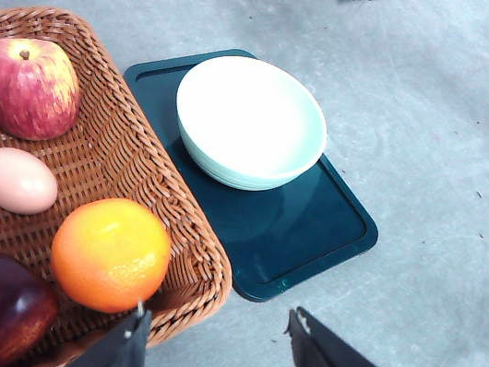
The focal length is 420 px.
Claim one: the orange near (111, 254) is bigger than the bowl near (254, 128). Claim two: the bowl near (254, 128) is bigger than the orange near (111, 254). Which claim is false, claim one or claim two?
a: claim two b: claim one
Answer:
b
If the camera pans steadily, which direction, right or left, makes the orange near (111, 254) drop out of view soonest?
a: right b: left
Answer:
a
Which way should the wrist camera pan, left or right, to bring the basket near (111, 156) to the middle of the image?
a: left b: right
Answer:
a
